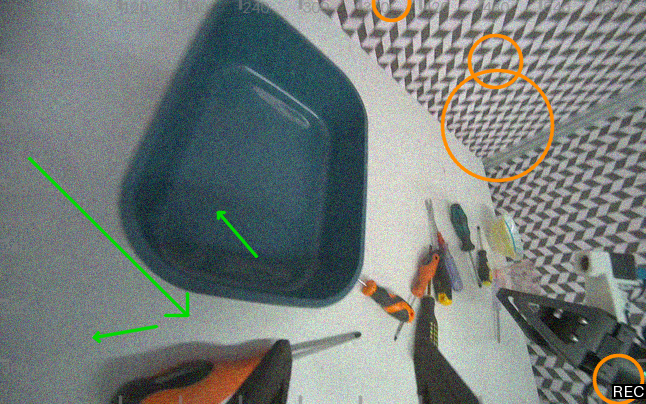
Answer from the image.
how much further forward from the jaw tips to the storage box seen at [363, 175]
In the pointing direction, the distance still to close between the jaws and the storage box seen at [363, 175] is 169 mm.

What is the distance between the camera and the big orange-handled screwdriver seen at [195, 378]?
From where the picture was taken, the big orange-handled screwdriver seen at [195, 378] is about 152 mm away.

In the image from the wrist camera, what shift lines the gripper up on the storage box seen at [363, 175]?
In the wrist camera view, aligning the jaws with the storage box seen at [363, 175] takes a move of 27 mm to the right and 14 mm up.

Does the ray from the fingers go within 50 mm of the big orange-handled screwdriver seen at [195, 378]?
no

